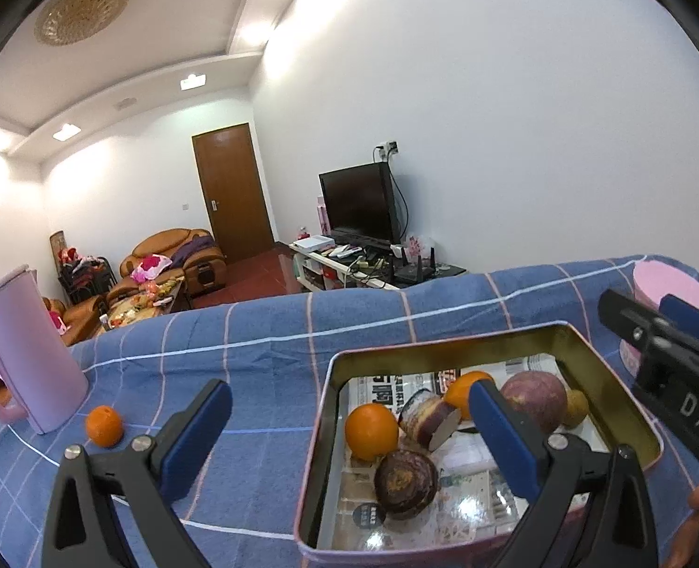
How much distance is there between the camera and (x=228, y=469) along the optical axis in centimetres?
16.7

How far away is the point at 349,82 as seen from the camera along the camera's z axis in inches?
60.89

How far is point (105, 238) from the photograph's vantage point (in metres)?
2.897

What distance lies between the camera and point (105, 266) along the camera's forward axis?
2.822 meters

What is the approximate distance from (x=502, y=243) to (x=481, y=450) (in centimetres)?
110.8

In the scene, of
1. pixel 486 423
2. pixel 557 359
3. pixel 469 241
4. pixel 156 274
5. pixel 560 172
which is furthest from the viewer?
pixel 156 274

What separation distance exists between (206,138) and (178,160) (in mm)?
507

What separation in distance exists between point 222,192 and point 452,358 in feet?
14.005

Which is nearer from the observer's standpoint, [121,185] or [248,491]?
[248,491]

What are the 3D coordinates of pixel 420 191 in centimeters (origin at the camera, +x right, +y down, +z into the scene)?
(36.7, -48.0, 139.9)

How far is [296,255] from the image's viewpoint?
241.4 cm

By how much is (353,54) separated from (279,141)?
1.818 meters

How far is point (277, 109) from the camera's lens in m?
2.727

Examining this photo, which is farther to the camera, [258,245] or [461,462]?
[258,245]

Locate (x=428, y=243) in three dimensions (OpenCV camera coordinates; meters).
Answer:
(0.407, -0.208, 1.429)

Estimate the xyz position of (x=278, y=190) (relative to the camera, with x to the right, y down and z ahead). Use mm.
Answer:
(-920, -1232, 3532)

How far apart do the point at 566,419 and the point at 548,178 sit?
38.34 inches

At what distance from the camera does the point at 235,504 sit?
5.47 inches

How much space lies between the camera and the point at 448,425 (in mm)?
158

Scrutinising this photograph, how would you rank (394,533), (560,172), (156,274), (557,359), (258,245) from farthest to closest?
1. (258,245)
2. (156,274)
3. (560,172)
4. (557,359)
5. (394,533)

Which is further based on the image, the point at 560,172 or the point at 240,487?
the point at 560,172

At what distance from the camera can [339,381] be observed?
0.707 feet

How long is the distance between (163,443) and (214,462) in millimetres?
156
